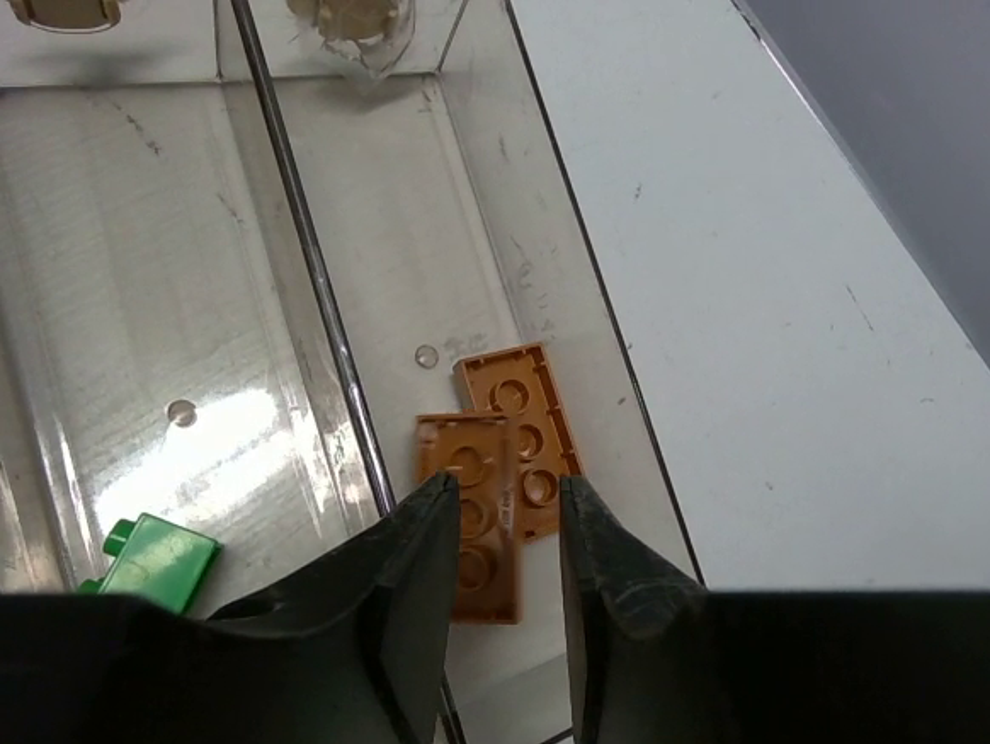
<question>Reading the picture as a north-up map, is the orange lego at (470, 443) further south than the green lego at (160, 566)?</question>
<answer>no</answer>
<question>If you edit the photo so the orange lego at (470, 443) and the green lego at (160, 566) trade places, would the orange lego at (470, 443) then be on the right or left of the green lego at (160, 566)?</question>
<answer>left</answer>
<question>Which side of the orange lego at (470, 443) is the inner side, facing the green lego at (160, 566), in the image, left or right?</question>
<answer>left</answer>
